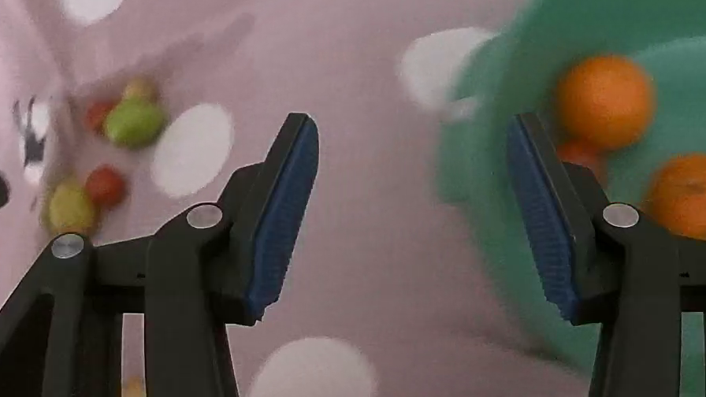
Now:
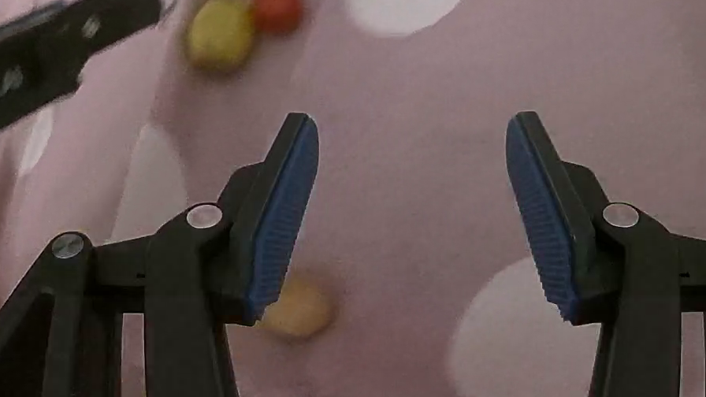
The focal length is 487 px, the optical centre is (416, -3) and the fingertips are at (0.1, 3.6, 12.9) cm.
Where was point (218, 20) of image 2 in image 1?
[66, 200]
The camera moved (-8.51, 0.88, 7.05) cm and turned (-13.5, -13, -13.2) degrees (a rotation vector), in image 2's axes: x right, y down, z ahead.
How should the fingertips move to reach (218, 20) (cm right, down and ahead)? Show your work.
Match in image 1: (66, 200)
Lens distortion: too large to triangulate
Estimated depth: about 23.1 cm
Right of the camera: about -10.0 cm
Down from the camera: about 1.1 cm
From the fingertips = (right, down, depth) - fingertips = (-10.0, 1.1, 23.1) - (0.1, 3.6, 12.9) = (-10.1, -2.5, 10.2) cm
Between the fingers? no
